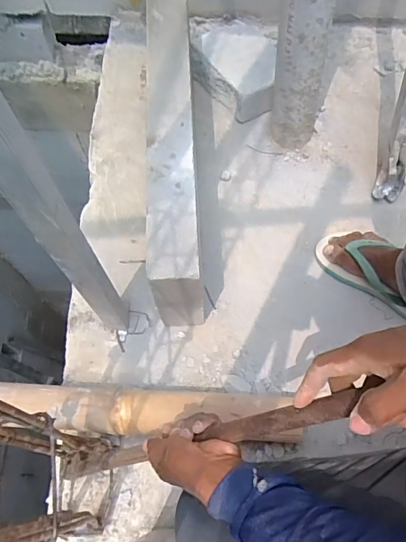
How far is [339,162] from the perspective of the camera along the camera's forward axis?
0.931 metres

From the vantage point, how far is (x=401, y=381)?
11.34 inches

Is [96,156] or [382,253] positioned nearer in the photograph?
[382,253]

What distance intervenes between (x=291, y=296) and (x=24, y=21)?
0.923 metres

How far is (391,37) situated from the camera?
3.546 feet

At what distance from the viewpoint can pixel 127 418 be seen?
0.660 m

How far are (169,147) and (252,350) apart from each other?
361mm

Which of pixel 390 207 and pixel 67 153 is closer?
pixel 390 207

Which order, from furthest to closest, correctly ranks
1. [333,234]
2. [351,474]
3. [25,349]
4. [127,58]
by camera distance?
1. [25,349]
2. [127,58]
3. [333,234]
4. [351,474]

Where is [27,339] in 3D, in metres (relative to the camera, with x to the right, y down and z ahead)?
(-0.870, 0.348, 2.243)

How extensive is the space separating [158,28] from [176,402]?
0.643 metres

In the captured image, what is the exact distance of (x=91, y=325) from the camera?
31.55 inches

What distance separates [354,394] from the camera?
0.349 meters

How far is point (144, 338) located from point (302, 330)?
0.284 meters

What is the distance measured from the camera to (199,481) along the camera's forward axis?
404 mm

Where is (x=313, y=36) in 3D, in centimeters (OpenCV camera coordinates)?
(17.8, -37.2, 73.4)

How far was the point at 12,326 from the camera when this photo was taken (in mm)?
2130

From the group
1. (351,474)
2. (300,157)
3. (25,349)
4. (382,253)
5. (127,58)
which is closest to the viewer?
(351,474)

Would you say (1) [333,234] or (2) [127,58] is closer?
(1) [333,234]

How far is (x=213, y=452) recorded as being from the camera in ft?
1.411

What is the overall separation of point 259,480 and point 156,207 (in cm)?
42.1

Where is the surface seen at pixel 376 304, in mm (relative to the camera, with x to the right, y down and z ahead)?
(318, 62, 778)

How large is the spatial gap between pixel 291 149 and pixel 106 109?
41.0 cm
